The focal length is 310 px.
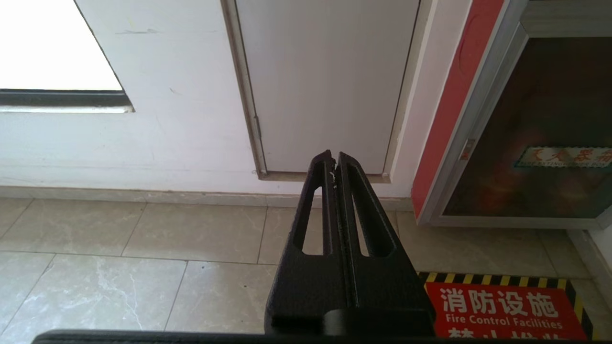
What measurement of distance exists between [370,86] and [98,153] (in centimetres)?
113.3

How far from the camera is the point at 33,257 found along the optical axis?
4.352ft

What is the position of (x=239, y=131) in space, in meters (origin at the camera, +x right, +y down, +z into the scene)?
(-0.252, -0.156, 1.162)

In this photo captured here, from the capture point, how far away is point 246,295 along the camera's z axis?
120.2cm

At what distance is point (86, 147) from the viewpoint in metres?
1.269

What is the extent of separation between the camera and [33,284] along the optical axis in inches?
49.28

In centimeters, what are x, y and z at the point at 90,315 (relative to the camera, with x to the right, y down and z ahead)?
(-82.7, 54.2, 116.7)

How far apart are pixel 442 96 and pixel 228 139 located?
2.508 feet

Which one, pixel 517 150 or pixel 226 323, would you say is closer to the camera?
pixel 517 150

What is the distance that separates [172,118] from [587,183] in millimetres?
1420

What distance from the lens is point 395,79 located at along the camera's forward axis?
1004 millimetres

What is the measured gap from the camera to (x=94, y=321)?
1152 millimetres

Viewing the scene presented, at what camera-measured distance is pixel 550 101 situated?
78.4 centimetres

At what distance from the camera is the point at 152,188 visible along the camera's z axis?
1442mm

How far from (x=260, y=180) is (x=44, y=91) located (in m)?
0.876

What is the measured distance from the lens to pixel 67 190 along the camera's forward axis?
58.27 inches

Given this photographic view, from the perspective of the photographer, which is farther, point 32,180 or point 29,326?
point 32,180

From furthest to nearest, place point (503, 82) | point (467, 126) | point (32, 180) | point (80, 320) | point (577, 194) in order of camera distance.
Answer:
point (32, 180) > point (80, 320) > point (577, 194) > point (467, 126) > point (503, 82)

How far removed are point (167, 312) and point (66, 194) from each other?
2.754 feet

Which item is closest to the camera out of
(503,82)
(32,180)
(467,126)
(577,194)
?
(503,82)

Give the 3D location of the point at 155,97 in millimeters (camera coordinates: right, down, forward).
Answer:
(-521, -262, 1063)

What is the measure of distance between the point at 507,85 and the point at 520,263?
0.829m
